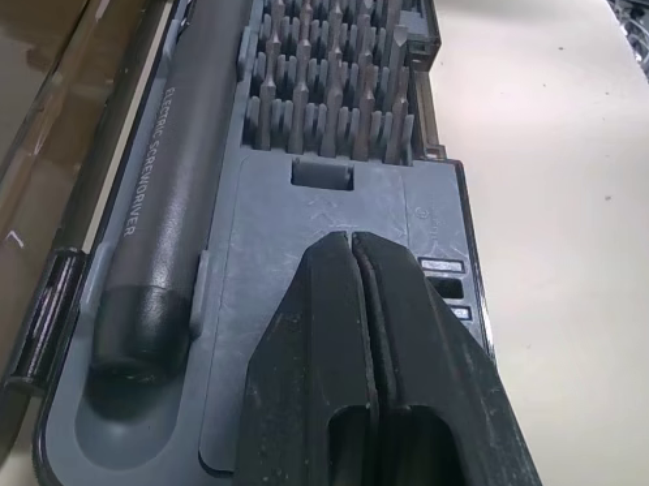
How long is the black latch at pixel (57, 291) from one end to the other?
2.8 centimetres.
How far back from the lens is the black latch at pixel (57, 291)?
10.3 centimetres.
